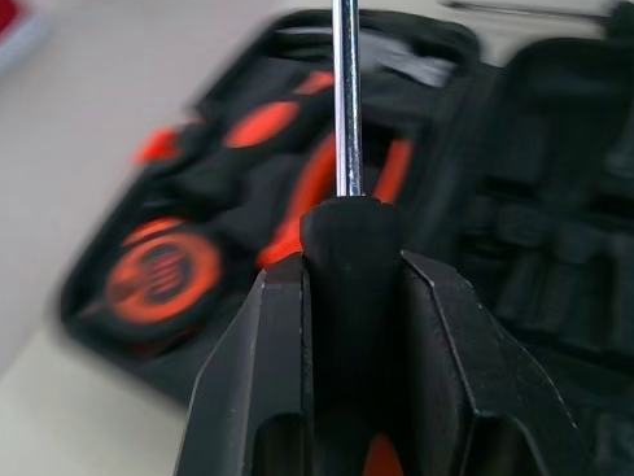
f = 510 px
Estimate how far from the lens the black-and-orange screwdriver @ <345, 101> is. Answer in a sentence.

I'd say 0.106 m.

If you measured straight from point <222, 156> to the black-and-orange screwdriver @ <345, 101> with a ruler, what would you get? Tell me briefly.

About 0.163 m.

In terms of depth, which comes first from the camera: point <355, 265> or point <109, 282>? Tell me briefly.

Looks like point <355, 265>.

For point <195, 418> and point <411, 57>, whose distance to the camera is larger? Answer in a sentence.

Point <411, 57>, it's more distant.

Which is nearer in depth, point <617, 405> or point <191, 253>? Answer in a sentence.

Point <617, 405> is in front.

Point <222, 156> is how far from the camera? Tell me briefly.

Roughly 0.259 m.

Point <109, 282> and point <191, 253>: distance? Tell me briefly.

Somewhere around 0.040 m.

